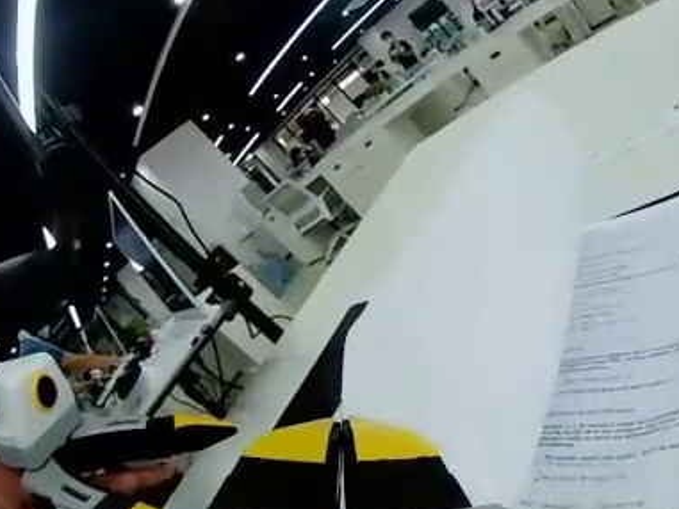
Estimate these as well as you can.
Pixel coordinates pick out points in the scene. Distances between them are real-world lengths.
Measure the straight-line distance from pixel 526,447 to pixel 341,95. Reply in plain English.
That's roughly 580 centimeters.
Quick check: how far is pixel 455,40 from pixel 214,221? Reply in plain English.
The distance is about 429 centimeters.
Can you tell how far pixel 455,40 is from the camera? Reply in plain English.
Pixel 455,40 sits about 476 centimeters away.
What's the range from the camera to pixel 200,148? Reply in plain English.
462 centimeters from the camera.
How far is pixel 328,59 away from pixel 200,148? Reply in plain English.
Looks like 253 centimeters.
How far into the scene is pixel 328,59, counting from the camera? Reply in plain English.
The camera is 544 centimeters from pixel 328,59.
What distance is pixel 526,447 from the camera at? Reply in plain English.
Looks like 17 centimeters.
How far into the scene is pixel 145,96, counting from the camera? Reply in plain English.
Somewhere near 346 centimeters.
